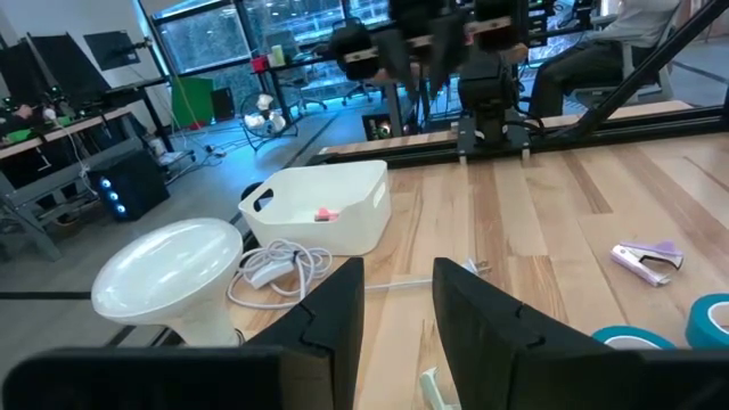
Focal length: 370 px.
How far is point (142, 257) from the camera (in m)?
0.232
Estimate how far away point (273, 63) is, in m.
3.728
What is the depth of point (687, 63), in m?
3.322
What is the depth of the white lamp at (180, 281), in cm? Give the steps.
True size ~ 8.0 cm
Opposite edges: (96, 279), (228, 283)
Apparent size = sqrt((228 - 96)**2 + (283 - 279)**2) = 132 px
Distance from the camera = focal length * true size / apparent size = 370 * 8.0 / 132 = 22.4 cm
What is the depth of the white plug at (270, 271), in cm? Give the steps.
True size ~ 6.0 cm
Opposite edges: (250, 282), (291, 261)
Apparent size = sqrt((291 - 250)**2 + (282 - 261)**2) = 46 px
Distance from the camera = focal length * true size / apparent size = 370 * 6.0 / 46 = 48.3 cm
